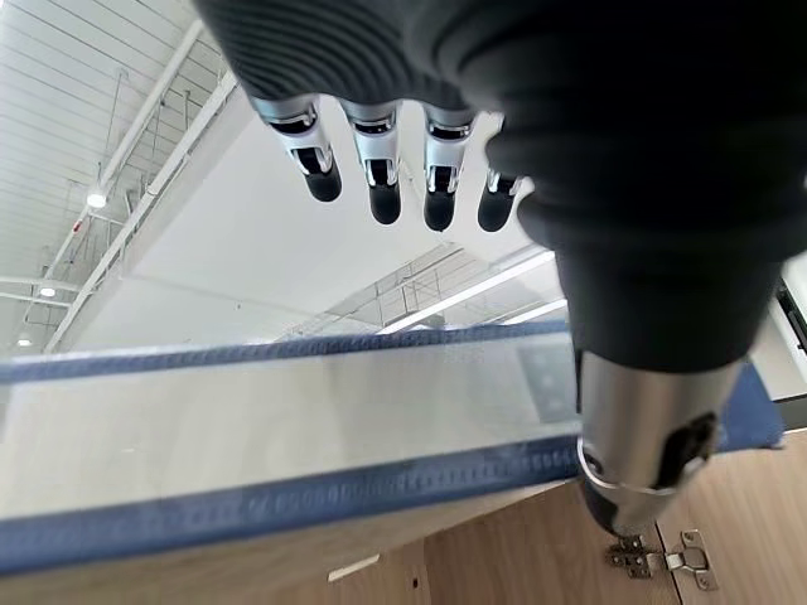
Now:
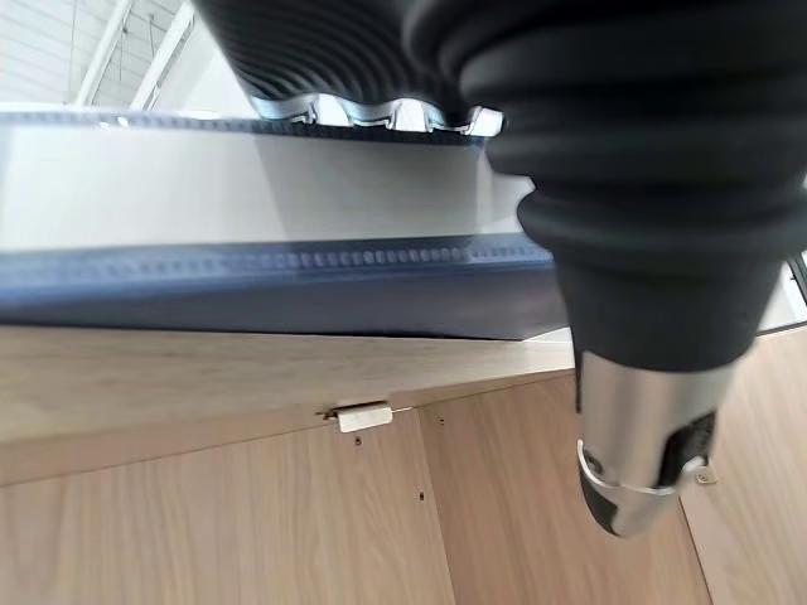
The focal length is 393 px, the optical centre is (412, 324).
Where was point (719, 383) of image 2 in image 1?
on the gripper
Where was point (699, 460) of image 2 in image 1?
on the gripper
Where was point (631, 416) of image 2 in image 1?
on the gripper
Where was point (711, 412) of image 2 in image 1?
on the gripper
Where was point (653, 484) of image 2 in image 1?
on the gripper
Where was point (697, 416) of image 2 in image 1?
on the gripper
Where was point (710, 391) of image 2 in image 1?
on the gripper
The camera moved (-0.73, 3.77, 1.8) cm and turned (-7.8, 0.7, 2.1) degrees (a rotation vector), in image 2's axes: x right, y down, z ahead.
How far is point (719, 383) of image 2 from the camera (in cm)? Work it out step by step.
Same point in image 1: it moves with the camera, so can't triangulate
Estimated depth ≈ 6.2 cm
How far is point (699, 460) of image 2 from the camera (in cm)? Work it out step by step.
Same point in image 1: it moves with the camera, so can't triangulate
Estimated depth ≈ 7.3 cm
